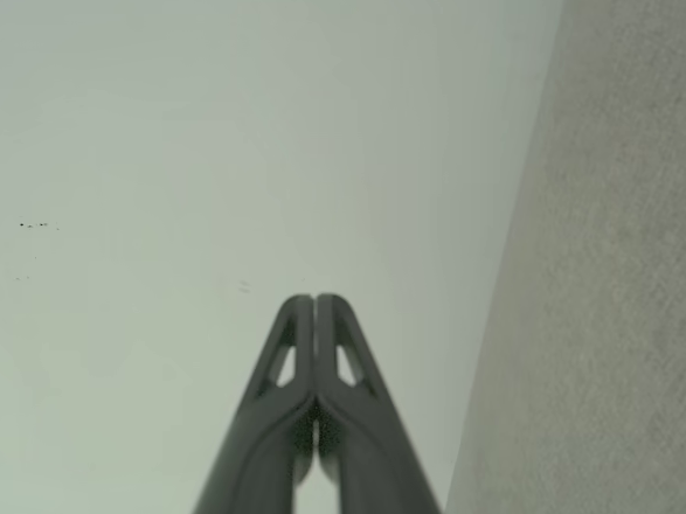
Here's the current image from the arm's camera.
[INFO] point (104, 152) depth: 49.7 cm
[INFO] point (358, 94) depth: 49.5 cm
[INFO] point (611, 339) depth: 25.3 cm
[INFO] point (163, 230) depth: 53.4 cm
[INFO] point (611, 111) depth: 26.0 cm
[INFO] point (85, 256) depth: 53.9 cm
[INFO] point (123, 500) distance from lens: 69.2 cm
[INFO] spatial distance point (611, 111) to point (104, 152): 40.8 cm
